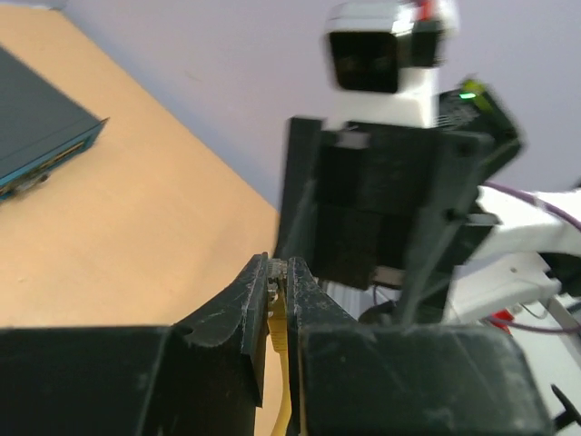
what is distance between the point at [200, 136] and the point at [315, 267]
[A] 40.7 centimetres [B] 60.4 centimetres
[B]
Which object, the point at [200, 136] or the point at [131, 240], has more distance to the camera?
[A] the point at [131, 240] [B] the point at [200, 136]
[B]
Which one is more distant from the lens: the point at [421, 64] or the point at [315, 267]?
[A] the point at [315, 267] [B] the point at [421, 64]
[A]
